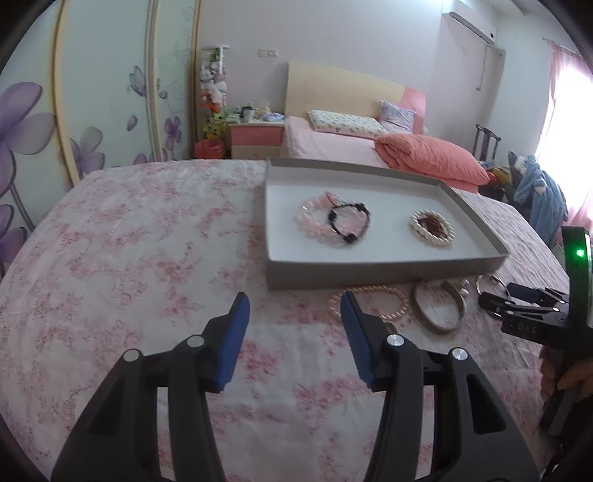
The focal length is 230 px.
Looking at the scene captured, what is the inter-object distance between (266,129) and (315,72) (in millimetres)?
750

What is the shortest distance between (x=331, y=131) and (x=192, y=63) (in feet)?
4.73

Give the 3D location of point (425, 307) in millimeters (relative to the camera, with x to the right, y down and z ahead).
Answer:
(124, 63, 187)

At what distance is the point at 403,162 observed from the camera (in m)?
1.17

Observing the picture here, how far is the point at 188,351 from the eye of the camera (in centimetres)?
6.6

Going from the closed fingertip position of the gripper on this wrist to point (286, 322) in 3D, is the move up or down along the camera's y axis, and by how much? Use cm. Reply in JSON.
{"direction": "down", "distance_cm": 2.7}

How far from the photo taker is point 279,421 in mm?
110

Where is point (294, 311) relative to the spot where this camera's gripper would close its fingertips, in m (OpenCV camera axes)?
(-0.001, 0.021, 0.046)

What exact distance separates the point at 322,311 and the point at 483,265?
0.709 ft

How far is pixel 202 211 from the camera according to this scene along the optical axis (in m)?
0.26

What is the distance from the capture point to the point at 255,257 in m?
0.21

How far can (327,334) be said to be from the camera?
0.534 feet

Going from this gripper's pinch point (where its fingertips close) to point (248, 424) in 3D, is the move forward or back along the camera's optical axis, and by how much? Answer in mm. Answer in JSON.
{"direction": "back", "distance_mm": 24}

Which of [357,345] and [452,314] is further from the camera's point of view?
[452,314]

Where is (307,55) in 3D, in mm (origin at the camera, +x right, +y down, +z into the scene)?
(105, -1728, 1586)

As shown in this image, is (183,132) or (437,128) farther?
(437,128)

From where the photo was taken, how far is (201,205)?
27.0 cm

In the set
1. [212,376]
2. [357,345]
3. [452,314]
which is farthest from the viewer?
[452,314]

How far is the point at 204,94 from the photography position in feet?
5.19

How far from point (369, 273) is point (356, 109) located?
7.350ft

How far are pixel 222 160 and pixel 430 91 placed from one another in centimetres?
267.6

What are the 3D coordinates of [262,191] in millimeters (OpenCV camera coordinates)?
(-46, -70, 308)

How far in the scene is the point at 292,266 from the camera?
169 mm

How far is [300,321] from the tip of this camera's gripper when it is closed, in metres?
0.05

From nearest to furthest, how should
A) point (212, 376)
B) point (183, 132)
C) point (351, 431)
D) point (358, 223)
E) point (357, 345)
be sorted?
point (212, 376), point (357, 345), point (351, 431), point (358, 223), point (183, 132)

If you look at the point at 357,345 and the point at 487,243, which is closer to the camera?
the point at 357,345

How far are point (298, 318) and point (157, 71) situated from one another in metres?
1.62
